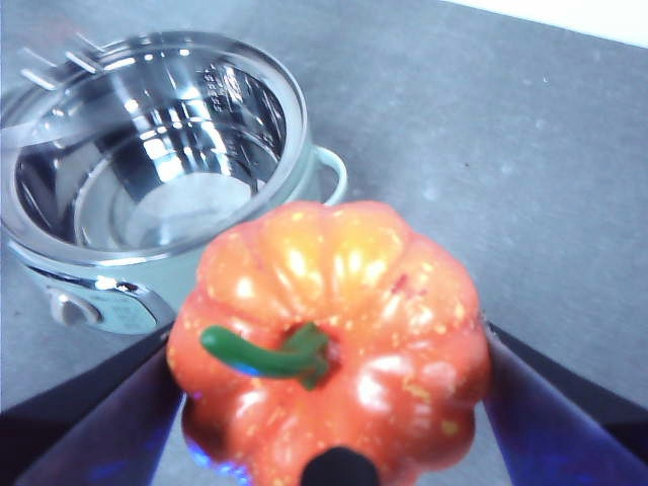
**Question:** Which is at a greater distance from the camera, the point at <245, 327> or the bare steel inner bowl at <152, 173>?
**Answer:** The bare steel inner bowl at <152, 173>

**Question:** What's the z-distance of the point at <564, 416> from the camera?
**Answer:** 7.4 cm

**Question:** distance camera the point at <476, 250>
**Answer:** 43.8 cm

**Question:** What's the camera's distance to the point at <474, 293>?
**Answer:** 10.1 cm

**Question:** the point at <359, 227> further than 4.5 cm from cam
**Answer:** Yes

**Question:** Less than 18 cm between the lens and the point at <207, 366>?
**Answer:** Yes

